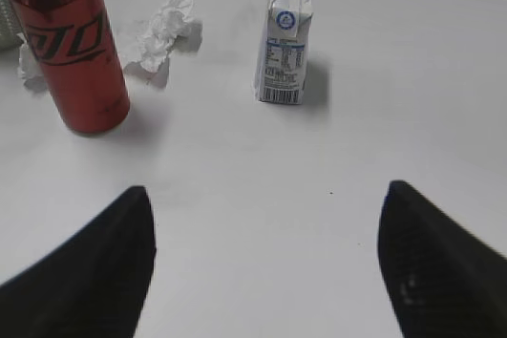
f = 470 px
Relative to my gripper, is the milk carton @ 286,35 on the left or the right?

The milk carton @ 286,35? right.

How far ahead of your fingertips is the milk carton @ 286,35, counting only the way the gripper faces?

Roughly 25.4 centimetres ahead of the tips.

